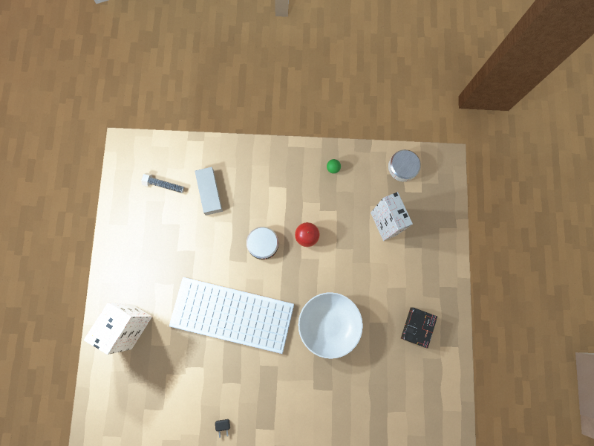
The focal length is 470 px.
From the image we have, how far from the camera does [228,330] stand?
3.956ft

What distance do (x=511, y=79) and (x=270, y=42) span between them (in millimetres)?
1171

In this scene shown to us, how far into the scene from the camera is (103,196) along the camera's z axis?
4.197ft

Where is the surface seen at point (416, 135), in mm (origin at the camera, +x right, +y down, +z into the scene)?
(597, -434, 2334)

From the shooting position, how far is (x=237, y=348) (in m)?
1.21

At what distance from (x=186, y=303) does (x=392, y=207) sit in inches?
22.76

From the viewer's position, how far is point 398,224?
1113mm

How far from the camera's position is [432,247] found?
4.194 feet

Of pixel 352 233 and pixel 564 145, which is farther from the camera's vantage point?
pixel 564 145

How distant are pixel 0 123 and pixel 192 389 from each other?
1848 mm

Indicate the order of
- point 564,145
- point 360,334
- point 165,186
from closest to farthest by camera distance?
point 360,334 → point 165,186 → point 564,145

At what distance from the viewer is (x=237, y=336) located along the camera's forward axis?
47.33 inches

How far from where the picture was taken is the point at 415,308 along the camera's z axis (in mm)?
1217

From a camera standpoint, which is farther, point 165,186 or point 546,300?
point 546,300

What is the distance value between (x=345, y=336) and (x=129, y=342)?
541mm

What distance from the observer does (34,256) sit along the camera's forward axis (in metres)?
2.17

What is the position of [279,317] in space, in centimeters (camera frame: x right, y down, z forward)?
(-4.5, 24.5, 121.4)
